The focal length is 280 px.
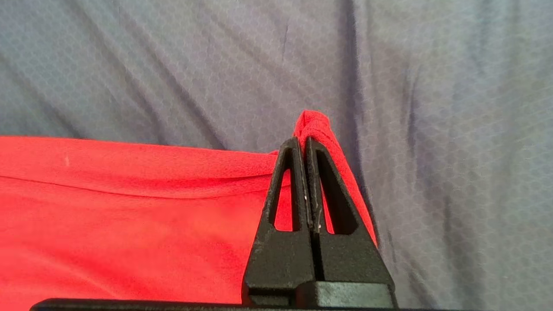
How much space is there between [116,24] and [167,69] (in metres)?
0.059

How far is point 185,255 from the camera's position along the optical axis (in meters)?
0.176

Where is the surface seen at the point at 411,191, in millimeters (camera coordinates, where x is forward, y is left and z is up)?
(197, -95, -25)

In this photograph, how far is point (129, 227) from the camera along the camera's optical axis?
0.179m

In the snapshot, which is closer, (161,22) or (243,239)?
(243,239)

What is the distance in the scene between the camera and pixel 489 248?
17.5 cm

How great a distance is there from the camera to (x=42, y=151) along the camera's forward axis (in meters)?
0.171

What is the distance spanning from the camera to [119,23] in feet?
0.739

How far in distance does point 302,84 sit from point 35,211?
20.5 centimetres

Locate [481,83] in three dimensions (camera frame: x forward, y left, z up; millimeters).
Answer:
(195, -143, 51)

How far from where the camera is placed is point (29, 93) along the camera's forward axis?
226 millimetres

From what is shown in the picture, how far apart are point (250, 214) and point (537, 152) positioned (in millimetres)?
207

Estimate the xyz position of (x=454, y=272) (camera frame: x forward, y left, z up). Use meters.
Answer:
(0.181, -0.116, -0.076)

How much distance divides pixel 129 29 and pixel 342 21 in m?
0.170

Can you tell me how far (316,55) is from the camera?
214 millimetres

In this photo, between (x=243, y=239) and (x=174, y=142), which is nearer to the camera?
(x=243, y=239)

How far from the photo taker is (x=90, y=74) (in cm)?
22.3

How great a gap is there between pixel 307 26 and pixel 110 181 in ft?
0.582

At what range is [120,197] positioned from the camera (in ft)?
0.585

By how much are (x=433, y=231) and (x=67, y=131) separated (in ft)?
0.934

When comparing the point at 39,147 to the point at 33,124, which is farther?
the point at 33,124
